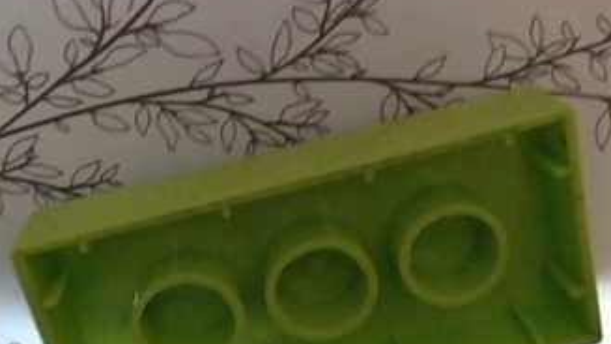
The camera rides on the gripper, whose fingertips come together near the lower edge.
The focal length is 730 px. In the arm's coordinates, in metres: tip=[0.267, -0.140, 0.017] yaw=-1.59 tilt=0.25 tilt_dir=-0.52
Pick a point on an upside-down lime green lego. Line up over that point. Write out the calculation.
Upside-down lime green lego: at (311, 300)
Spot straight below the gripper: (302, 333)
Offset right in the picture ~ 0.001 m
Offset up in the picture ~ 0.006 m
Picture right, in the arm's axes = (cos(yaw), sin(yaw)) = (cos(-1.59), sin(-1.59)) = (-0.019, -1.000)
Picture up, in the arm's axes = (-sin(yaw), cos(yaw)) = (1.000, -0.019)
Move = offset right * picture right + offset up * picture up = 0.001 * (-0.019, -1.000) + 0.006 * (1.000, -0.019) = (0.006, -0.001) m
Target = tip + move = (0.267, -0.140) + (0.006, -0.001) = (0.273, -0.141) m
Length of the move = sqrt(0.006**2 + (-0.001)**2) = 0.006 m
Lined up already (within 0.02 m)? 0.006 < 0.02, so yes
